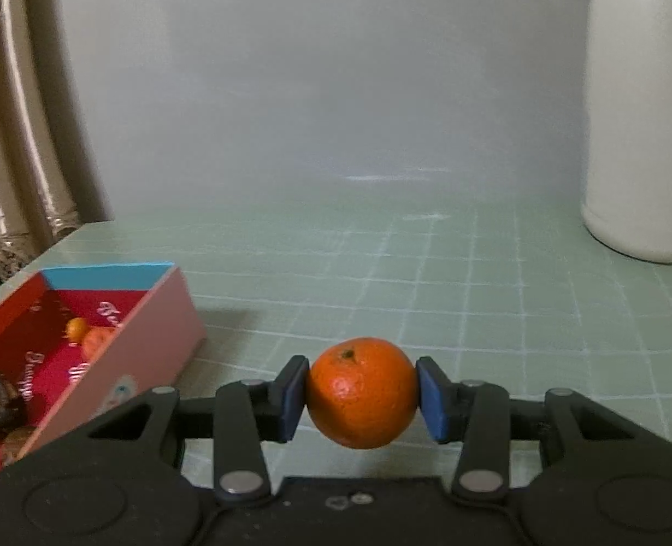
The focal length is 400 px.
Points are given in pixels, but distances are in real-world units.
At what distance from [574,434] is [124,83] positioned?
0.632 m

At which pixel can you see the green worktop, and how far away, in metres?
(510, 292), 0.249 metres

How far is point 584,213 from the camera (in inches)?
11.36

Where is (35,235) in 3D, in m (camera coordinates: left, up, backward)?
(0.540, 0.065, -0.579)

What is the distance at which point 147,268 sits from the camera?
24.5 cm

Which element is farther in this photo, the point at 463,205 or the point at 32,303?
the point at 463,205

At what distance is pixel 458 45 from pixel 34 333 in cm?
45.4

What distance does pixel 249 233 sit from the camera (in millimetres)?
411

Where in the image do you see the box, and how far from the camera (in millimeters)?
[154, 324], 212 millimeters

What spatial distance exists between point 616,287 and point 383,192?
0.872ft

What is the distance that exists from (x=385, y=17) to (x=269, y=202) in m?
0.257

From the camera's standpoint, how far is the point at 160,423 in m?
0.075

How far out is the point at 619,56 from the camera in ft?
0.628

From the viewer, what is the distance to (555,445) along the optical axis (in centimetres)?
6.7

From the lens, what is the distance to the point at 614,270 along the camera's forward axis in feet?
0.792

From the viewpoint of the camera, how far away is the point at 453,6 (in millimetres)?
307

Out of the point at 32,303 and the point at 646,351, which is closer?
the point at 646,351

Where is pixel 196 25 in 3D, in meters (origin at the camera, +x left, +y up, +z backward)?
(0.173, 0.297, -0.405)

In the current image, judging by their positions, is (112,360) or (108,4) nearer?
(112,360)
